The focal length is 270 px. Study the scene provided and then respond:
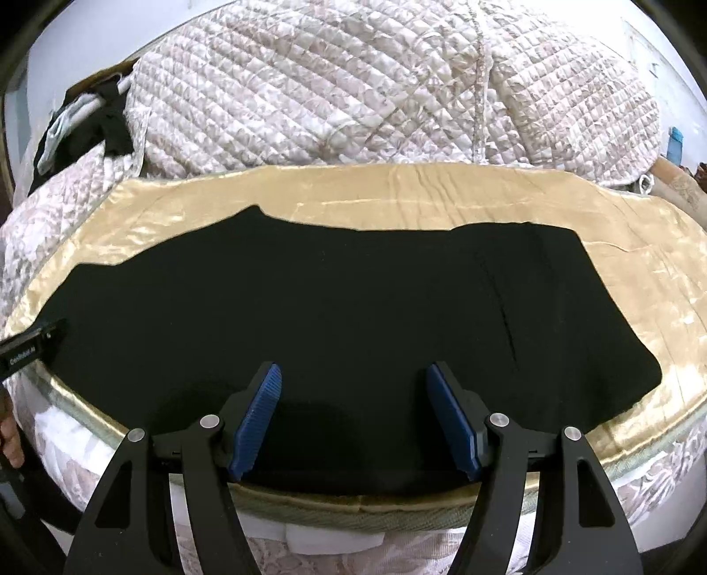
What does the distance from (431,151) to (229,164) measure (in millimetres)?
412

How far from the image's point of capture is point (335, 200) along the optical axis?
12.22 inches

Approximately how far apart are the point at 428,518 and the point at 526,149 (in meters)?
0.616

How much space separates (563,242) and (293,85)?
20.45 inches

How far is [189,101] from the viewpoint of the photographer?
0.404 m

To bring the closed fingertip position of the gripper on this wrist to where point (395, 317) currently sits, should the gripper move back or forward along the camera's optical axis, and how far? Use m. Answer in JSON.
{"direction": "forward", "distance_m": 0.023}

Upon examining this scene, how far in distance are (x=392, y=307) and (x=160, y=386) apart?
0.155 meters

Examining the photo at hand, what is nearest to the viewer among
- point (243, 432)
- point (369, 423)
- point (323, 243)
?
point (243, 432)

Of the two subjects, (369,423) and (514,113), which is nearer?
(369,423)

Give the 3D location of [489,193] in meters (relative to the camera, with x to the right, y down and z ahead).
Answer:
(0.182, -0.136, 0.308)

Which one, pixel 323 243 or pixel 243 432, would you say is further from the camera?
pixel 323 243

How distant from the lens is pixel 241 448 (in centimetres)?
6.8

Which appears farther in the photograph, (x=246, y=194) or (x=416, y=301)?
(x=246, y=194)

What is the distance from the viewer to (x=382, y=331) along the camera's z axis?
14.7 centimetres

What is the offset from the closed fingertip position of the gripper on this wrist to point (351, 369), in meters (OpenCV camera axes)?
(-0.001, 0.000, 0.005)

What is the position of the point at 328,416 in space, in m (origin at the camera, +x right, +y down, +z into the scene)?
(-0.011, 0.055, 0.117)

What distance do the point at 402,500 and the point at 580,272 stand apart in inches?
7.43

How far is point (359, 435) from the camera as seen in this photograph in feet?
0.358

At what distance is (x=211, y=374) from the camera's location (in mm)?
139

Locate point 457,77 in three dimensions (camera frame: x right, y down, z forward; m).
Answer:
(0.190, -0.395, 0.340)

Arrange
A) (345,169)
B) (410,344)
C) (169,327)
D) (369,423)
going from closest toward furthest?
(369,423), (410,344), (169,327), (345,169)

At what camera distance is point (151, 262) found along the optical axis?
0.226 metres

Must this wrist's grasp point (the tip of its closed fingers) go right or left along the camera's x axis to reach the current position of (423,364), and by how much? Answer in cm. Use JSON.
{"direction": "right", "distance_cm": 3.5}

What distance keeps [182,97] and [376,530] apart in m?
0.741

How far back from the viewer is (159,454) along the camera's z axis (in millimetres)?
59

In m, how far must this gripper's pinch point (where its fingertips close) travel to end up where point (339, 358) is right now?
0.013

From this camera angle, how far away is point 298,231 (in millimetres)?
232
